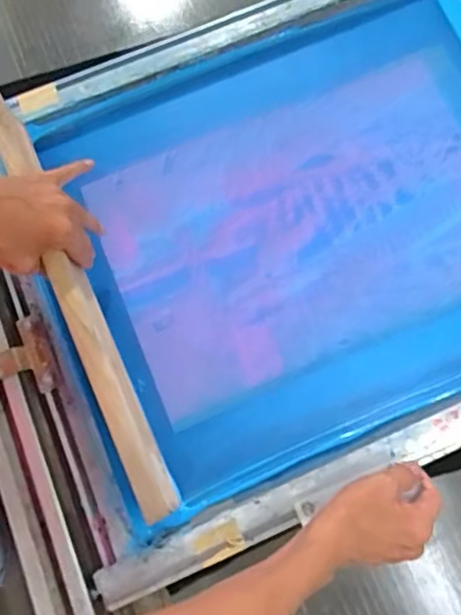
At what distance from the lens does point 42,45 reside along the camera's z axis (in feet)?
2.444

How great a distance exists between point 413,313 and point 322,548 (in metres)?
0.282

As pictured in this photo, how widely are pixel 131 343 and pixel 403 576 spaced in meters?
0.376

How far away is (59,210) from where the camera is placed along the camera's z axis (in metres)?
0.547

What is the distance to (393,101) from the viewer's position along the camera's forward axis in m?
0.730

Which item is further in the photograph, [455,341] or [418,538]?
[455,341]

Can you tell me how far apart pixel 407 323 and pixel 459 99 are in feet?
0.962

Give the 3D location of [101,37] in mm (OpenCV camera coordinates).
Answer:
(-167, -352, 756)

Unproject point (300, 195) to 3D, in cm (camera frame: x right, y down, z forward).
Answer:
(8.2, -13.4, 69.5)

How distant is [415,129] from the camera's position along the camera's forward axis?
0.715 metres

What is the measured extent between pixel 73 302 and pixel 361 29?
1.644 ft

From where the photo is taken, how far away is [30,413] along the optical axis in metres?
0.641

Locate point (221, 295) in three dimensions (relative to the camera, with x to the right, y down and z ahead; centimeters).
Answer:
(-1.1, -1.6, 68.7)

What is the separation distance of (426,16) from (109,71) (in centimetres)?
40.9

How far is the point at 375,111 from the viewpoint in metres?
0.728

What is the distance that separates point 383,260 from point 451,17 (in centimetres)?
32.9

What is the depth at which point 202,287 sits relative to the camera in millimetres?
688

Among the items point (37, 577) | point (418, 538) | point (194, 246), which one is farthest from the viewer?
point (194, 246)

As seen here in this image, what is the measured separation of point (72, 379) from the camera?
637 millimetres

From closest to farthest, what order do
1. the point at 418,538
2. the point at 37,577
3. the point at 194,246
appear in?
the point at 418,538
the point at 37,577
the point at 194,246

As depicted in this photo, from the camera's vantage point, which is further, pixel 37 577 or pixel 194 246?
pixel 194 246

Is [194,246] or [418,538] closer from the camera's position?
[418,538]

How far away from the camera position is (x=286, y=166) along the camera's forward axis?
70.3 cm
